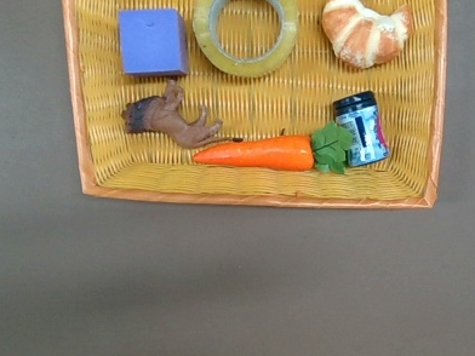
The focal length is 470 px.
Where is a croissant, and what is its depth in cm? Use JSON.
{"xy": [367, 38], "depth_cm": 50.3}
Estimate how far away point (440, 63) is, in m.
0.499
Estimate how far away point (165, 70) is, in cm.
49.5
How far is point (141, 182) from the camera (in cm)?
52.5
